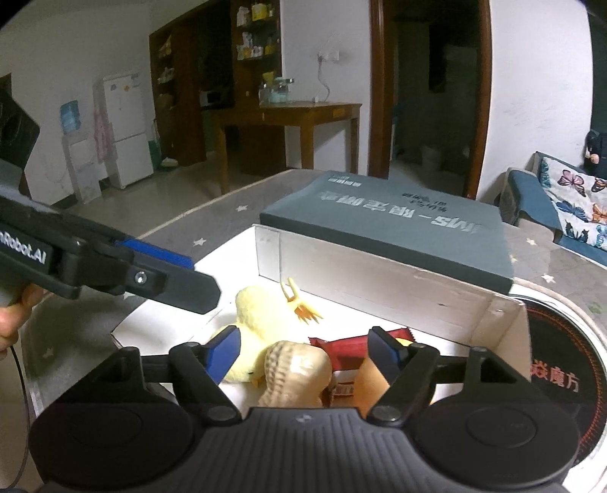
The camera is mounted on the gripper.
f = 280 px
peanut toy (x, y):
(296, 374)
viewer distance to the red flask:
no red flask in view
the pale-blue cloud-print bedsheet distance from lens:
not in frame
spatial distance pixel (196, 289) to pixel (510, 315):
9.2in
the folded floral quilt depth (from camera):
folded floral quilt not found
